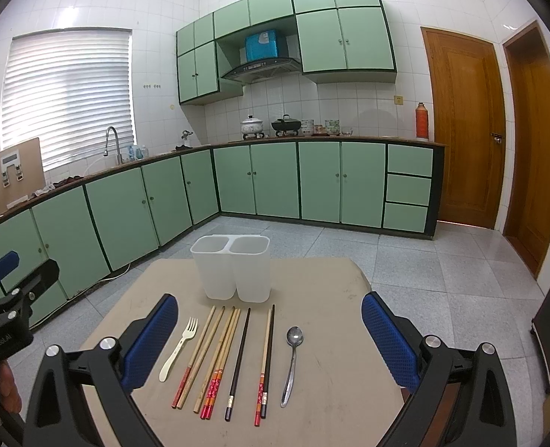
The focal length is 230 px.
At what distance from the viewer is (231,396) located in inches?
9.83

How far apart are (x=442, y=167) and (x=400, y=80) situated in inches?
39.41

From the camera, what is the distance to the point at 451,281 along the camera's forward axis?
3.648 feet

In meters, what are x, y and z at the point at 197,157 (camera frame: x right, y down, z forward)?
(-0.757, -0.656, 2.106)

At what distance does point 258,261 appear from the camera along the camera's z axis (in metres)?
0.406

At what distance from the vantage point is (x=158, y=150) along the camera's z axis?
2209mm

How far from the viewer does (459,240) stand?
1.540m

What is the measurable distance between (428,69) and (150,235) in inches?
116.94

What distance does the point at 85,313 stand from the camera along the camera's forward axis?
3.343 feet

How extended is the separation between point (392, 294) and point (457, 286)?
1.600 ft

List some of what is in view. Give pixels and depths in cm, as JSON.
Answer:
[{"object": "beige table", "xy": [326, 366], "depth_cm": 29.5}, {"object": "white two-compartment utensil holder", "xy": [234, 268], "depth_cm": 42.0}, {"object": "metal spoon", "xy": [293, 363], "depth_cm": 30.5}, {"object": "white plastic fork", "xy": [180, 348], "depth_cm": 33.7}]

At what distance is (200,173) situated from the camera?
7.147 feet

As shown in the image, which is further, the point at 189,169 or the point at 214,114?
the point at 214,114

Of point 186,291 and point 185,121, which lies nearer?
point 186,291

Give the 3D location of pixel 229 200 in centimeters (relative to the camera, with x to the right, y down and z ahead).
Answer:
(-49.1, -24.3, 242.2)

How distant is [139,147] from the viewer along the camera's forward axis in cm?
195.7

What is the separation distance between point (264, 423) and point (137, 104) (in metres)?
2.649

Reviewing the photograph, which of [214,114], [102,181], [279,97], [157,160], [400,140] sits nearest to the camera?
[102,181]
